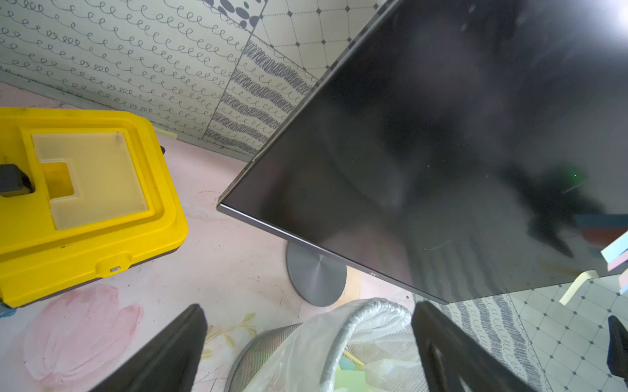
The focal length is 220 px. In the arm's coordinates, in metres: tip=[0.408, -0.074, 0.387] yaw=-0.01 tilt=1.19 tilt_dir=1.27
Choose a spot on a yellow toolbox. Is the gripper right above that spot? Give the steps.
Yellow toolbox: at (92, 217)
Spot straight below the gripper: (169, 349)
Gap right in the image ≈ -0.123 m
Gap up in the image ≈ 0.089 m
Image right, in the arm's axes = (cos(yaw), sin(yaw)) = (cos(-0.01), sin(-0.01)) = (1.000, -0.010)
Image up, in the arm's axes = (-sin(yaw), cos(yaw)) = (0.010, 1.000)
Move = gap right × image right + gap up × image up = -0.123 × (1.000, -0.010) + 0.089 × (0.010, 1.000) = (-0.122, 0.090) m
New position = tip + move = (0.408, -0.074) + (-0.122, 0.090) = (0.286, 0.016) m
Distance to move = √((-0.122)² + 0.090²) = 0.152 m
Lined up (within 0.02 m)? 0.152 ≥ 0.02, so no
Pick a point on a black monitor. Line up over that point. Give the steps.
Black monitor: at (435, 172)
Spot straight below the gripper: (169, 349)
Gap right in the image ≈ 0.132 m
Gap up in the image ≈ 0.123 m
Image right, in the arm's axes = (cos(yaw), sin(yaw)) = (cos(-0.01), sin(-0.01)) = (1.000, -0.010)
Image up, in the arm's axes = (-sin(yaw), cos(yaw)) = (0.010, 1.000)
Move = gap right × image right + gap up × image up = 0.132 × (1.000, -0.010) + 0.123 × (0.010, 1.000) = (0.133, 0.122) m
New position = tip + move = (0.408, -0.074) + (0.133, 0.122) = (0.541, 0.048) m
Distance to move = √(0.133² + 0.122²) = 0.180 m
Lined up to begin with (within 0.02 m)? 0.180 ≥ 0.02, so no
